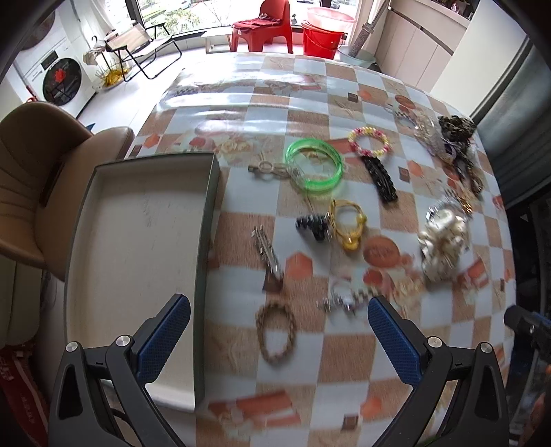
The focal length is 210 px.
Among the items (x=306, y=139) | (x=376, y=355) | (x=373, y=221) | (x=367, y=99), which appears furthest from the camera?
(x=367, y=99)

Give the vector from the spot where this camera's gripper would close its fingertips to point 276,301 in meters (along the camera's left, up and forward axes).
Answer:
(0.002, -0.036, 0.087)

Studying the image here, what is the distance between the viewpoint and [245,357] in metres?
0.20

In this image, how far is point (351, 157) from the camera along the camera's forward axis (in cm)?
27.7

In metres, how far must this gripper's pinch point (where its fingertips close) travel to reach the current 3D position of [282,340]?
0.11

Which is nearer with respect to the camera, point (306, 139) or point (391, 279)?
point (391, 279)

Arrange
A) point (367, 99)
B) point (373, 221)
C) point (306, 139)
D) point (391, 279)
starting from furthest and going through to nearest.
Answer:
point (367, 99) > point (306, 139) > point (373, 221) > point (391, 279)

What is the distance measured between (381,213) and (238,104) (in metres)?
0.28

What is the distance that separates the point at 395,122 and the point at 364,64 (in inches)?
59.60

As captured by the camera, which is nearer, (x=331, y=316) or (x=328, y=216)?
(x=331, y=316)

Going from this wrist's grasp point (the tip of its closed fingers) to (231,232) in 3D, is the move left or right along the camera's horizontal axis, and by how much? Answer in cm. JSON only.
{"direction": "left", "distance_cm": 5.3}

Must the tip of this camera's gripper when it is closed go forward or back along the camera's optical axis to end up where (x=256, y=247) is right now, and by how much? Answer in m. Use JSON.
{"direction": "forward", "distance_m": 0.104}

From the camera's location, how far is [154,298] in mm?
207

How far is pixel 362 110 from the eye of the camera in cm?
31.1

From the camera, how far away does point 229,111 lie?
29.7 centimetres

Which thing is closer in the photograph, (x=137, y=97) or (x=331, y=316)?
(x=331, y=316)

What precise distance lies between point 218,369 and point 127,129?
654mm

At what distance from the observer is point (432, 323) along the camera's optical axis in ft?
0.69

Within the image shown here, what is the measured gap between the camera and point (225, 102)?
304 millimetres

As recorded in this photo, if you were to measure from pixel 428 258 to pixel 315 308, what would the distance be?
0.16m

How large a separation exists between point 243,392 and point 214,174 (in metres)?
0.25

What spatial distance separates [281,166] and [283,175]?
13mm

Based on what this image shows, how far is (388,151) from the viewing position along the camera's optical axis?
0.28 meters

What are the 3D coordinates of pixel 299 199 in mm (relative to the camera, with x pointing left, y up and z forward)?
(-26, 43, 253)

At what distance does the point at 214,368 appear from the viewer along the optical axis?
192 mm

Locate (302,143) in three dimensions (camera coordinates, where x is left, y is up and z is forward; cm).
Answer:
(-3.4, 12.9, 27.7)

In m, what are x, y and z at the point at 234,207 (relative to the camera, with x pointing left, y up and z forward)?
(0.052, 0.033, 0.248)
